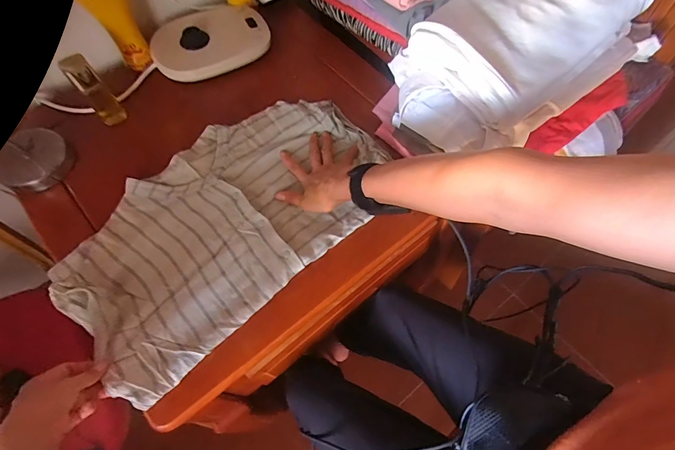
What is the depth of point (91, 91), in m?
0.604
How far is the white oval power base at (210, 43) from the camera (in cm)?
71.8
